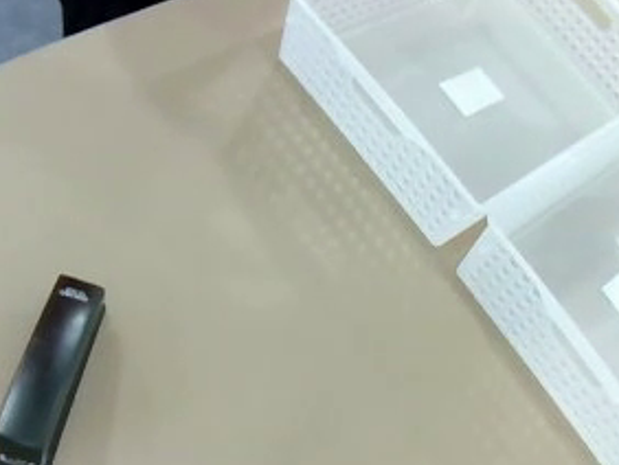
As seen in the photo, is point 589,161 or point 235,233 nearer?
point 235,233

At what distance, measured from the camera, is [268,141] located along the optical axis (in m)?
0.568

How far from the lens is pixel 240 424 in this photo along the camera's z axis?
0.463m

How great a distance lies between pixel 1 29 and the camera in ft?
5.451

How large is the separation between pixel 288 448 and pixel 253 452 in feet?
0.072

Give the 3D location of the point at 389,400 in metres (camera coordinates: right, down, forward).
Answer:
(0.052, 0.107, 0.499)

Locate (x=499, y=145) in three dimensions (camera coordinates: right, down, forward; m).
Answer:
(0.153, -0.071, 0.630)

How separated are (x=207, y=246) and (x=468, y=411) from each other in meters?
0.203

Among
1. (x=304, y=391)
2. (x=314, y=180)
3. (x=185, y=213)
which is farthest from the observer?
(x=314, y=180)

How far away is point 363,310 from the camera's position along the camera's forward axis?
0.525 metres

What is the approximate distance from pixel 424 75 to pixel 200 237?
0.248 m

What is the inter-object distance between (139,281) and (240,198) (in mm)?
94

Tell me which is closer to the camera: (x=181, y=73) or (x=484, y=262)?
(x=484, y=262)

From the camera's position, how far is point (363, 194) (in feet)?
1.867

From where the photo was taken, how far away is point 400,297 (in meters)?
0.538

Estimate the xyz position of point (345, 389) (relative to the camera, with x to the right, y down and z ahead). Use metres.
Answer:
(0.023, 0.098, 0.493)

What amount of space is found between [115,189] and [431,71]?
285 millimetres

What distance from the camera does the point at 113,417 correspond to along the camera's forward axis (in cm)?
44.2

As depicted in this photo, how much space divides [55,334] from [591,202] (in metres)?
0.438

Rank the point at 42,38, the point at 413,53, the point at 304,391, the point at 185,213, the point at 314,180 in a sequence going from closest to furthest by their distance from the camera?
1. the point at 304,391
2. the point at 185,213
3. the point at 314,180
4. the point at 413,53
5. the point at 42,38

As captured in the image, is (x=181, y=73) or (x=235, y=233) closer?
(x=235, y=233)

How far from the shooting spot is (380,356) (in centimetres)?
51.2

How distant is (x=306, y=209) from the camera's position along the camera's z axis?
550 mm
